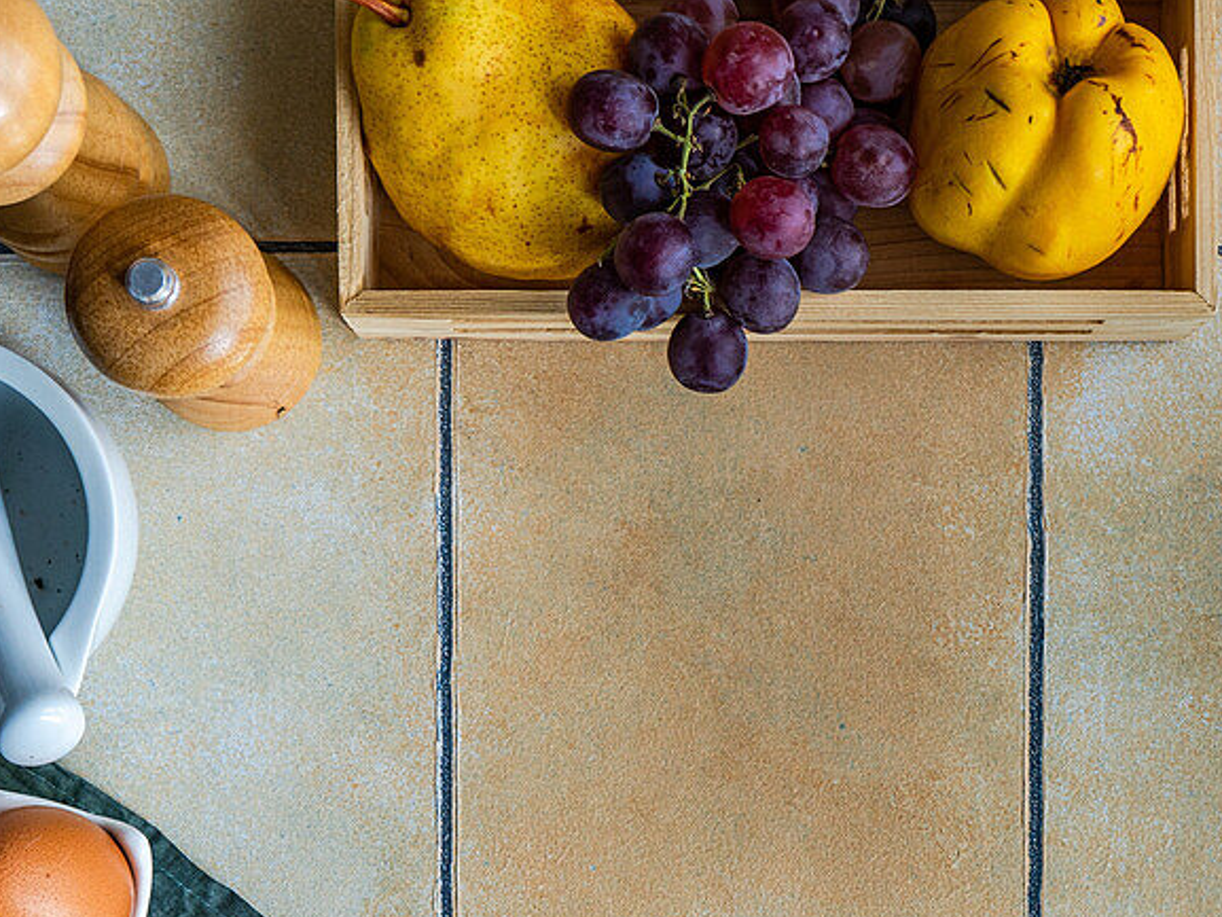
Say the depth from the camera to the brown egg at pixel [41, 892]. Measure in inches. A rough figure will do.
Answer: 21 in.
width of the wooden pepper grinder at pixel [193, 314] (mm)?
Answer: 50 mm.
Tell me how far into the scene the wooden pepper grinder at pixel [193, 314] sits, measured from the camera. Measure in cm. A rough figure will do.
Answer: 52 cm.
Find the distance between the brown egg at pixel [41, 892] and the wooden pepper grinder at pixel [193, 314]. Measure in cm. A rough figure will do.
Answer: 16 cm.
